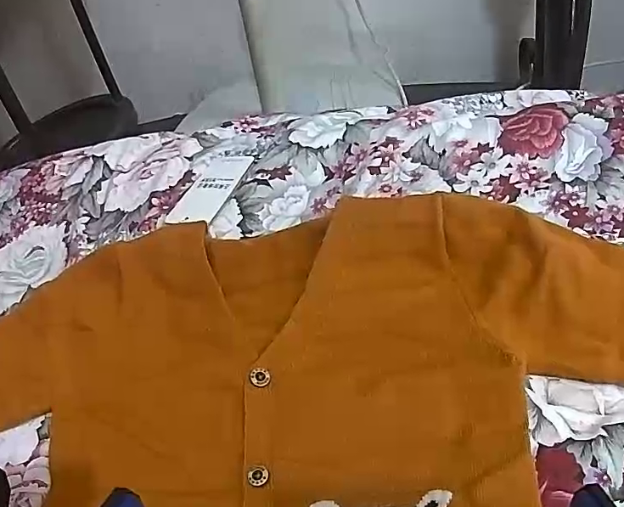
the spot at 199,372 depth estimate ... 0.33 meters.
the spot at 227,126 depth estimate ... 0.53 meters.
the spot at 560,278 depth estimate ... 0.30 meters.
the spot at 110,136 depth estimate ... 0.81 meters.
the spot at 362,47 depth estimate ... 0.85 meters.
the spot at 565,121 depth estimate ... 0.38 meters.
